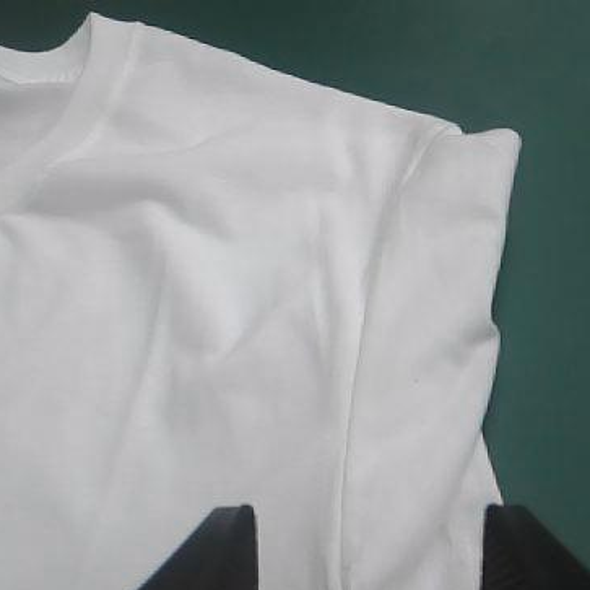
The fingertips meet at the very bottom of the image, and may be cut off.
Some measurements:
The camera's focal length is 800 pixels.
### The distance from the gripper fingertips to the collar located at <15, 179> is what in inches? Format: JSON
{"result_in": 12.7}

